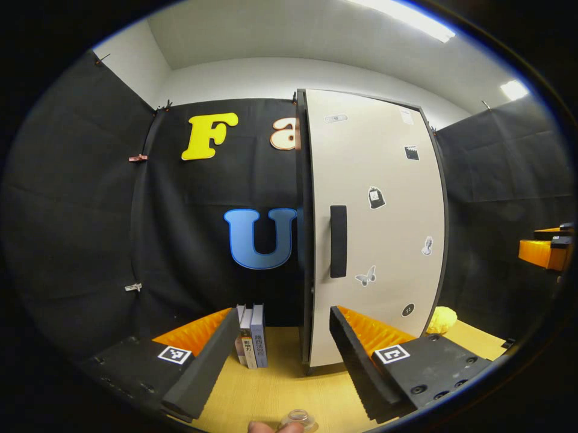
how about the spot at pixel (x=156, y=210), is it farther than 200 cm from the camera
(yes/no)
no
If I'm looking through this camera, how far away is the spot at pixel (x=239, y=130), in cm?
Approximately 85.8 cm.
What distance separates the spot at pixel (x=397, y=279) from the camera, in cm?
37.6 cm.
